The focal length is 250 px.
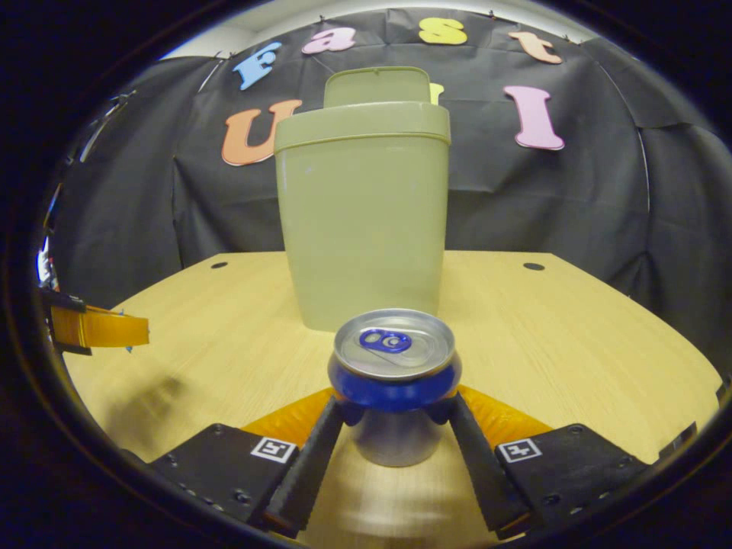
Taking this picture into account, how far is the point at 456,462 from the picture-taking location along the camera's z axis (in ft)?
0.371

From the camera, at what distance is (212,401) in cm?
18.2

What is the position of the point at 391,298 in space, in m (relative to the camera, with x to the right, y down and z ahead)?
(0.030, 0.033, 0.290)

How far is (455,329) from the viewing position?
295 millimetres

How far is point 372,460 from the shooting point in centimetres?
12.1

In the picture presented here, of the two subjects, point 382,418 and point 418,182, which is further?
point 418,182

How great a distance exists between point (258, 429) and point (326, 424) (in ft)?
0.113

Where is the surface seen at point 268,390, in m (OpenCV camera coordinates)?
(-0.105, 0.131, 0.208)

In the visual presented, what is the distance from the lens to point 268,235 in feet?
2.583

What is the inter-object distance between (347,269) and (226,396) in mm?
216

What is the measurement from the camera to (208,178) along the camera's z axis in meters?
0.731

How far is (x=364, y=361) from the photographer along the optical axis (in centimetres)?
10.5

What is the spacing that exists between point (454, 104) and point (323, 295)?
2.503 feet

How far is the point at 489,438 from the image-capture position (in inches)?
2.73

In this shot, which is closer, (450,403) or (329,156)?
(450,403)

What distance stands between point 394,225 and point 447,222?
49.5 cm

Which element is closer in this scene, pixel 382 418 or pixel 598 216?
pixel 382 418
